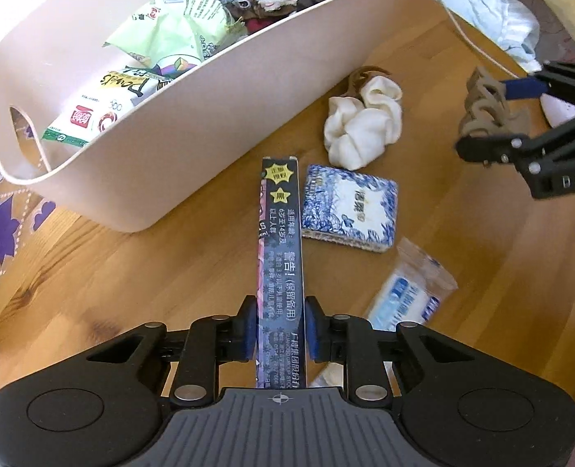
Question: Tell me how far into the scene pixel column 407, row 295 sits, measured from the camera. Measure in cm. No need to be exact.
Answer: That's 20 cm.

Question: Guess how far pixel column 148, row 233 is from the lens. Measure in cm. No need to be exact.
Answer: Around 21 cm.

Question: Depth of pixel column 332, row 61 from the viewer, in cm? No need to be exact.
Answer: Depth: 19 cm.

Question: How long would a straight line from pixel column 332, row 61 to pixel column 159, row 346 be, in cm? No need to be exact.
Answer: Around 20 cm.

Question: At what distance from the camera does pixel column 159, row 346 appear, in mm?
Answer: Depth: 84 mm.

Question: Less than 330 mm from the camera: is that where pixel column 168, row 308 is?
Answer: yes

